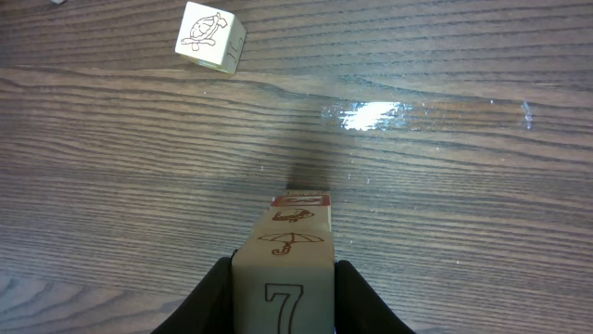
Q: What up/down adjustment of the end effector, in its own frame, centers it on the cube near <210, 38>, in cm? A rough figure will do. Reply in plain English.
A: You'd move 7 centimeters up.
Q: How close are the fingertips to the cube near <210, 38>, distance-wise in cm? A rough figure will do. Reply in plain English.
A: Close to 14 centimeters.
